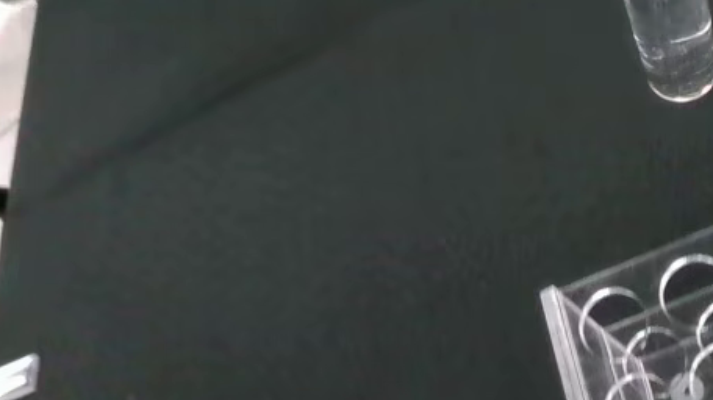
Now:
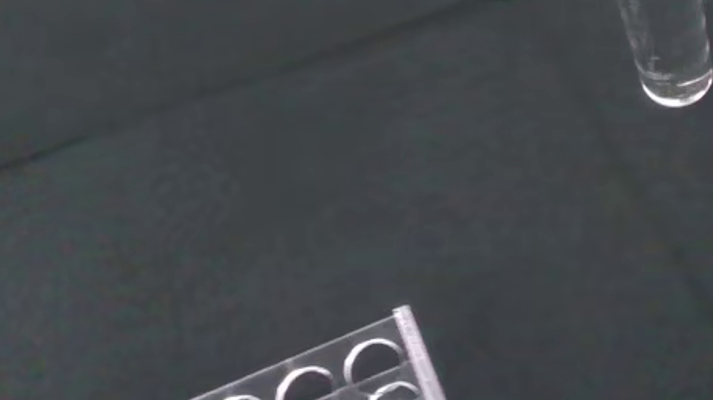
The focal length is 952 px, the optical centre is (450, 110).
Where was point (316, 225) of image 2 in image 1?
out of view
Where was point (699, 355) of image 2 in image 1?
out of view
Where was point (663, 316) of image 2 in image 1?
out of view
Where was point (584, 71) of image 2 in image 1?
out of view
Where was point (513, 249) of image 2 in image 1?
out of view
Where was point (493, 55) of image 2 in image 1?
out of view
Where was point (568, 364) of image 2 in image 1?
out of view
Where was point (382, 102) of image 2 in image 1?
out of view
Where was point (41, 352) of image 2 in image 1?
out of view
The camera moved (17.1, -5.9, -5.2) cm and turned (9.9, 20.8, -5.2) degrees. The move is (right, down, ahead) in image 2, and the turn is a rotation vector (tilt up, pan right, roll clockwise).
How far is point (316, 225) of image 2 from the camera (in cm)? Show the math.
Match in image 1: out of view, so can't triangulate
Depth by eye: about 44.6 cm
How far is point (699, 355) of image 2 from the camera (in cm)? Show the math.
Match in image 1: out of view, so can't triangulate
Depth by eye: about 38.0 cm
